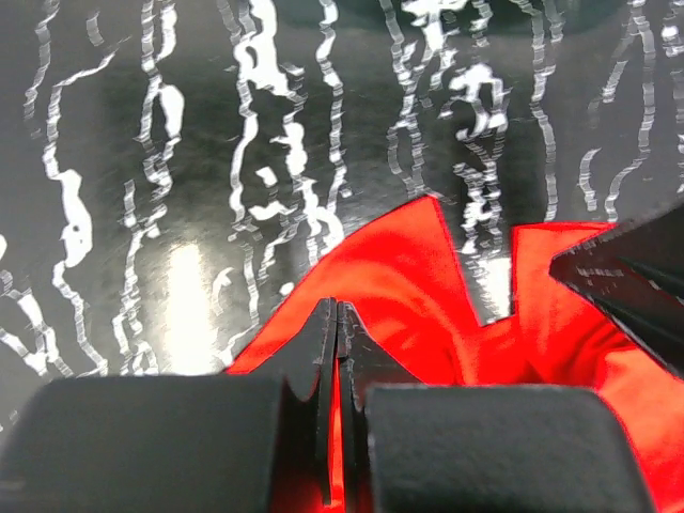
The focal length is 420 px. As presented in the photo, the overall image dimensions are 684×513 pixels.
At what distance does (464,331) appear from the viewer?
0.854ft

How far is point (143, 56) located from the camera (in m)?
0.229

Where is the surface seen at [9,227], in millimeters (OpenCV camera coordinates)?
(-186, -19, 229)

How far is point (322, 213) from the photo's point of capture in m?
0.252

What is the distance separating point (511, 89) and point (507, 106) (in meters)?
0.011

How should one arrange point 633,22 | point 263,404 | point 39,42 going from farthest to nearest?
point 633,22 → point 39,42 → point 263,404

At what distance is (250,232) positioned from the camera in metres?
0.247

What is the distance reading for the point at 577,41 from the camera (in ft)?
0.855

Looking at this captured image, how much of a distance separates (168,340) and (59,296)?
66 millimetres

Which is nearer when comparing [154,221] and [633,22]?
[154,221]

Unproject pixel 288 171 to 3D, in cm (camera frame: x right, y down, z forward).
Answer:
(-3.3, -5.2, 24.6)

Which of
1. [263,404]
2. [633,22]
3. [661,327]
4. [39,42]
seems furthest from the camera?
[633,22]

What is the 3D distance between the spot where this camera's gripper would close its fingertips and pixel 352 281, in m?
0.103

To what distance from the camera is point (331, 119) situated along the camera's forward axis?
0.807ft

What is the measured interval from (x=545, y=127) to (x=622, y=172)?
0.208 ft

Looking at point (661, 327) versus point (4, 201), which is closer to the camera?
point (661, 327)

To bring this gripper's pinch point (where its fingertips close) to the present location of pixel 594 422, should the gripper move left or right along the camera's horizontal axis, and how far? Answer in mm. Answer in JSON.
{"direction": "right", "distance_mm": 21}

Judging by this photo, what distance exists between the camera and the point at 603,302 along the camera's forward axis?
17.3 centimetres

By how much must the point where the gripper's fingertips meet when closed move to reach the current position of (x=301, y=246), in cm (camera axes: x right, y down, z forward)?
(-2.3, -2.8, 10.3)

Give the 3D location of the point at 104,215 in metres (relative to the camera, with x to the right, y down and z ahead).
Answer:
(-0.136, -0.026, 0.235)

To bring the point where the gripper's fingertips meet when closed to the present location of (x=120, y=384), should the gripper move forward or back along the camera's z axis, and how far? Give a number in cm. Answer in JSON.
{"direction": "back", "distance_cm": 11.5}

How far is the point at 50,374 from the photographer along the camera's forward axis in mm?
241

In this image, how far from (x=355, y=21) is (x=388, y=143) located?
0.073m

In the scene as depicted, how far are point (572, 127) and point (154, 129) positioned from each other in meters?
0.257

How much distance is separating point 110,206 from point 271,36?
13.4 cm

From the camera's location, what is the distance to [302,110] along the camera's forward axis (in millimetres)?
243
